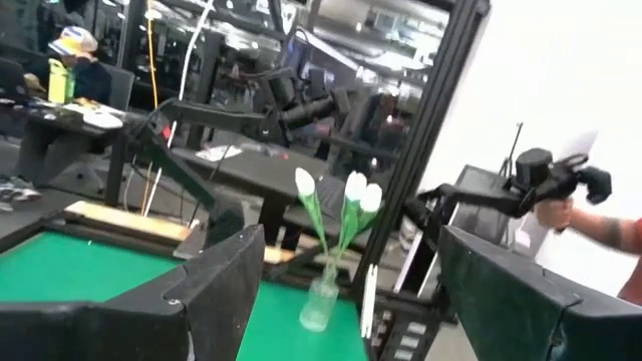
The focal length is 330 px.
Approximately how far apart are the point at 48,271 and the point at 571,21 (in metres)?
3.775

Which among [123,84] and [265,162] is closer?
[265,162]

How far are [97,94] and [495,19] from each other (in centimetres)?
352.9

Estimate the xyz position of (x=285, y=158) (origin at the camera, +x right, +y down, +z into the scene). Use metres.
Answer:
(-0.167, -0.108, 1.413)

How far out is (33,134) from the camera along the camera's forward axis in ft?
7.360

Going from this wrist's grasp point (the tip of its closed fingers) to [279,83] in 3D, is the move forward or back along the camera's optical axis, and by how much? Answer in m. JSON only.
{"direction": "forward", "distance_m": 0.550}

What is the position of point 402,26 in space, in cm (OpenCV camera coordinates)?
(82.7, -165.3, 339.9)

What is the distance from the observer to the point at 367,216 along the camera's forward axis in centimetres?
57.5

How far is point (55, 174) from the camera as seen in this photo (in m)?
2.362

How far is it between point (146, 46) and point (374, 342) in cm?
343.3

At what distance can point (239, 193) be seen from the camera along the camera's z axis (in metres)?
1.047

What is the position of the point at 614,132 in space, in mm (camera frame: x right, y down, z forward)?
(2388, -419, 2648)

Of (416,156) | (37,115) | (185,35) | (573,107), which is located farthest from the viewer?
(185,35)

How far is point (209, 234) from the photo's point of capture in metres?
0.745

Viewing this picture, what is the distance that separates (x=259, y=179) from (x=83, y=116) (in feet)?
4.860

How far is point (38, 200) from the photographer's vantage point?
226.7cm

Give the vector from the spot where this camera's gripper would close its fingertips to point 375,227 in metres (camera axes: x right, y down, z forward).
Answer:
(0.110, 0.082, 0.648)

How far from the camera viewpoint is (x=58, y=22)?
291.8 centimetres

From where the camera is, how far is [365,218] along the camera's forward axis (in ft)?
1.901

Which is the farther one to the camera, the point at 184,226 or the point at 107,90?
the point at 107,90

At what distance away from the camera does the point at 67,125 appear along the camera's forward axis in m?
1.727

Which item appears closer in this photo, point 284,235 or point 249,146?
point 284,235

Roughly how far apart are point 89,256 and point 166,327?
2.594 feet

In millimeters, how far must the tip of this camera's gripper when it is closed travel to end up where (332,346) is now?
612

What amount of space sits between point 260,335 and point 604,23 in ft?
11.721

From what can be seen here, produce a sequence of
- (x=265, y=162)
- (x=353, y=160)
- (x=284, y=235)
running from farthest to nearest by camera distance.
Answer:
(x=353, y=160) > (x=265, y=162) > (x=284, y=235)

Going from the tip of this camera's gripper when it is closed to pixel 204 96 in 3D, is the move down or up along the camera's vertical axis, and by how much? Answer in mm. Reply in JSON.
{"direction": "up", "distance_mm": 311}
